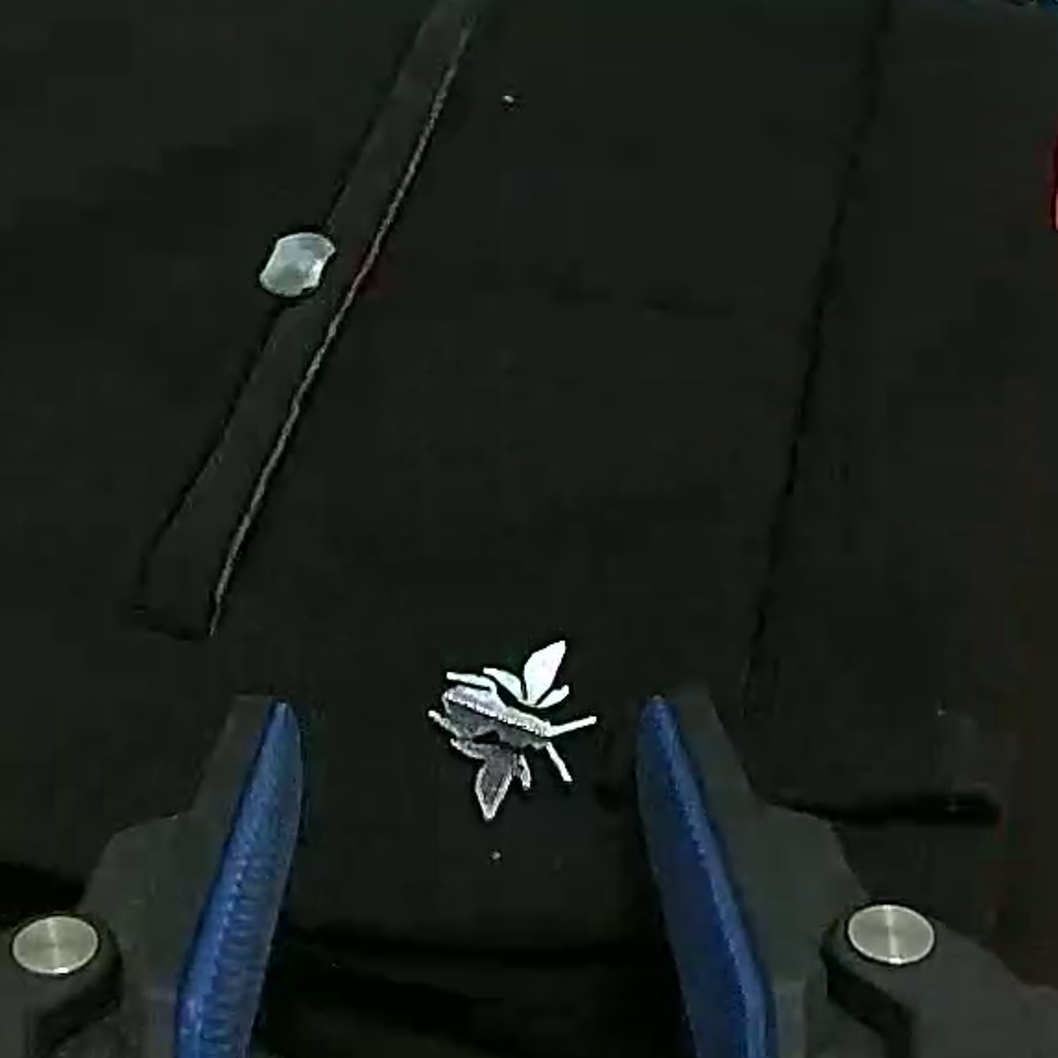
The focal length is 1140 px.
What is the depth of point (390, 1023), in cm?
12.0
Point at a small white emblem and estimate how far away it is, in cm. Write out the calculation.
Position in the image: (506, 728)
Endpoints: (492, 668), (535, 782)
Span in the image = sqrt((535 - 492)^2 + (782 - 668)^2) = 122 px
Real span ≈ 1.4 cm
Distance = focal length * real span / span in the image = 1140 * 1.4 / 122 = 13.1 cm
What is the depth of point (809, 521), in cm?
13.5
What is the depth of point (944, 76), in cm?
17.1
